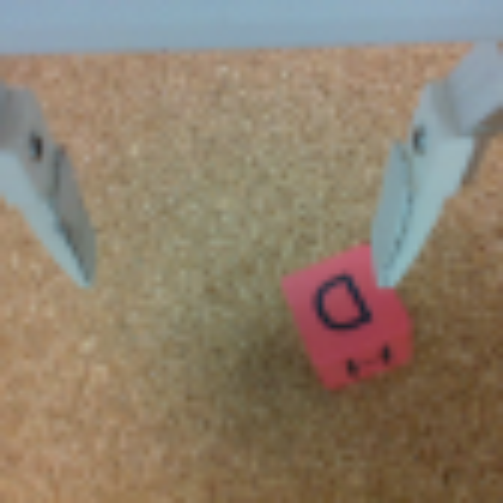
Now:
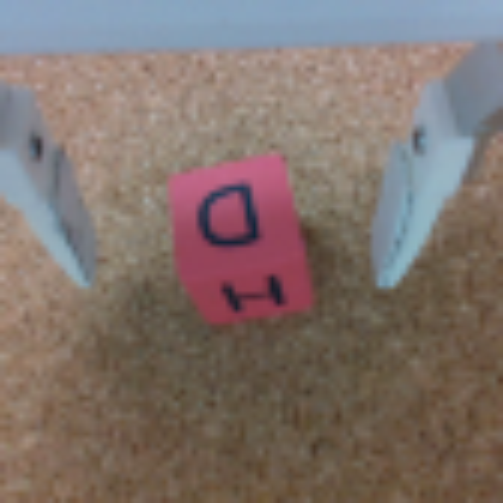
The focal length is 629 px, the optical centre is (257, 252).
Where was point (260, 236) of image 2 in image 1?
[371, 317]
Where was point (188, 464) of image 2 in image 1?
out of view
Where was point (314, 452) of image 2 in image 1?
[446, 480]
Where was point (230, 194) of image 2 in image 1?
[338, 284]
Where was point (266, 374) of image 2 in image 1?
[388, 422]
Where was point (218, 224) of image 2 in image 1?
[334, 311]
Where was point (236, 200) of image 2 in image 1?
[344, 289]
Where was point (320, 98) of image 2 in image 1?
[368, 174]
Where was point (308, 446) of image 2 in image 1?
[439, 477]
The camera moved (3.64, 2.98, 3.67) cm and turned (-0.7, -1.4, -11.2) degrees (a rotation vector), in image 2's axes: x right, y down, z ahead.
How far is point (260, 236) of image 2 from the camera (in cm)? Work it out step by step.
Match in image 1: (371, 317)
Lens distortion: small
With the camera's turn undone = (371, 317) rotated by (0.7, 1.4, 11.2) degrees = (373, 332)
Disparity in x = 373 - 260 = 113 px
Pixels from centre = 373 - 257 = 116 px
Depth = (focal length · move right - pixels from centre · move ahead) / disparity = (629 · 3.64 - 116 · 3.67) / 113 = (2289.56 - 425.72) / 113 = 1863.84 / 113 = 16.5 cm
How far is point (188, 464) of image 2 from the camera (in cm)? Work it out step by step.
Match in image 1: out of view, so can't triangulate
Estimated depth ≈ 17.7 cm
